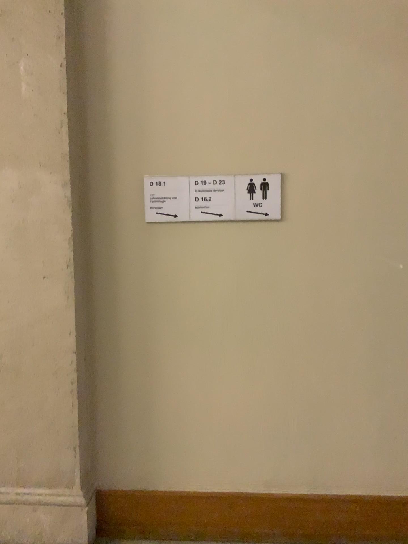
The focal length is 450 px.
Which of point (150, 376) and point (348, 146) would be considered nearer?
point (348, 146)

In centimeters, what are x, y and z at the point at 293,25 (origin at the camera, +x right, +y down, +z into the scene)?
(40, -107, 201)

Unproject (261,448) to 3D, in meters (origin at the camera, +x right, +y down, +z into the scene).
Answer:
(0.28, 0.88, 2.18)

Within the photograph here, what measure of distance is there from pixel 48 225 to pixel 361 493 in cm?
193

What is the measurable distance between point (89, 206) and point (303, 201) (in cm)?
100

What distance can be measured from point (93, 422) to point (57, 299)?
25.8 inches

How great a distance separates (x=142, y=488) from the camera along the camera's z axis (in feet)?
7.34

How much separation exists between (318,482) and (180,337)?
96cm

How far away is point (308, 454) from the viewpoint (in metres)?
2.17

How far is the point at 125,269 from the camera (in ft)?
7.07

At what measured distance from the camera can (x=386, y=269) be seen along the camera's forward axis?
2.06 metres

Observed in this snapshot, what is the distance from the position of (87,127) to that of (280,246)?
1.06m

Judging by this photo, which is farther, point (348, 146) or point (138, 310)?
point (138, 310)

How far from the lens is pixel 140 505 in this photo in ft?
7.26

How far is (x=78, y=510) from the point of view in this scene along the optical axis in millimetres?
2107

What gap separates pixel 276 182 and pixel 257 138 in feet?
0.72

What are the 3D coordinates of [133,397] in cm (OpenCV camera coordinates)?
(-34, 64, 220)

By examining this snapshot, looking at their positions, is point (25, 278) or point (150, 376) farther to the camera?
point (150, 376)

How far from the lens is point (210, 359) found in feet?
7.09

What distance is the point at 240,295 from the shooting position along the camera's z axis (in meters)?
2.13

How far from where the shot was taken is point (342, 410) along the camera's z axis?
2.14m
